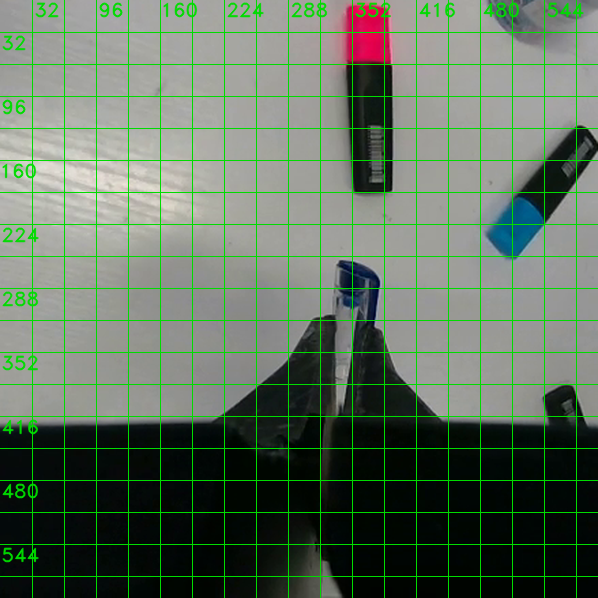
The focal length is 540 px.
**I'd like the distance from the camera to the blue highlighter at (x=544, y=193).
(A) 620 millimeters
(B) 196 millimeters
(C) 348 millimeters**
(C) 348 millimeters

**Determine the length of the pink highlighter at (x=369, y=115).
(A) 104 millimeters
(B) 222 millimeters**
(A) 104 millimeters

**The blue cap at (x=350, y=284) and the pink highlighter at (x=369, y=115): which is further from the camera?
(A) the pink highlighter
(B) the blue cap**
(A) the pink highlighter

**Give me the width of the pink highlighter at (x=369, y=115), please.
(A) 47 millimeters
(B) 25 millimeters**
(B) 25 millimeters

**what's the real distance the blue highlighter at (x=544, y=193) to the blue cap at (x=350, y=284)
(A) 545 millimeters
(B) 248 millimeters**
(B) 248 millimeters

